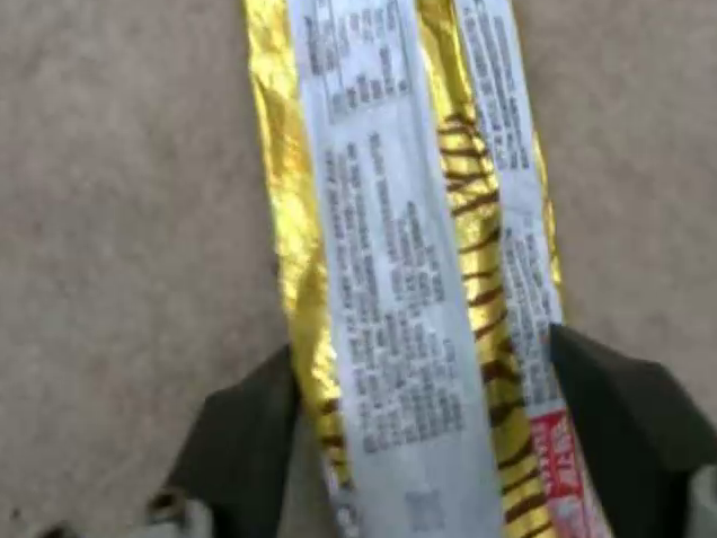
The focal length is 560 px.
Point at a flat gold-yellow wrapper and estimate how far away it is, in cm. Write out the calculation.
Location: (386, 192)
Endpoints: (290, 337), (560, 271)
Span in the image = √((560 - 290)² + (337 - 271)²) = 278 px
Actual span ≈ 7.1 cm
Depth = focal length × actual span / span in the image = 560 × 7.1 / 278 = 14.3 cm
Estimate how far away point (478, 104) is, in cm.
14.7
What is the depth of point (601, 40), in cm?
15.5
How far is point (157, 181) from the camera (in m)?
0.145
